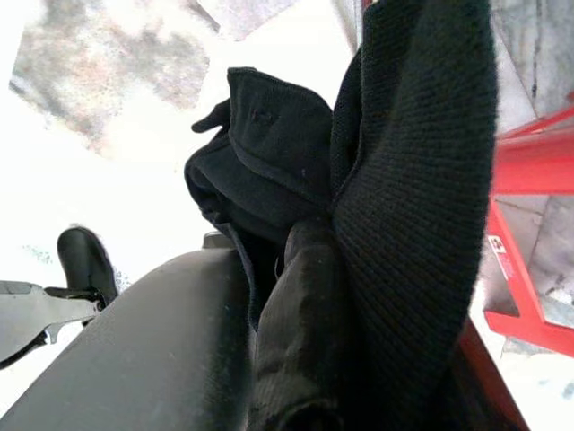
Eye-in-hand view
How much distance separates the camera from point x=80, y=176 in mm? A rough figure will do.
603 mm from the camera.
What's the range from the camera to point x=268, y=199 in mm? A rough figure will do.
115 mm.
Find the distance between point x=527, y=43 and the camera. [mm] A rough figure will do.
Roughly 642 mm from the viewpoint.
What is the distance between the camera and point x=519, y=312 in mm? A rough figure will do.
Approximately 550 mm.
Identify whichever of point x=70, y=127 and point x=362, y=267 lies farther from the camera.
I think point x=70, y=127.
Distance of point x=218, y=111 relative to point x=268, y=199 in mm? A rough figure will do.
~62 mm
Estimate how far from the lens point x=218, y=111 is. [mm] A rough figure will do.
Depth: 157 mm.
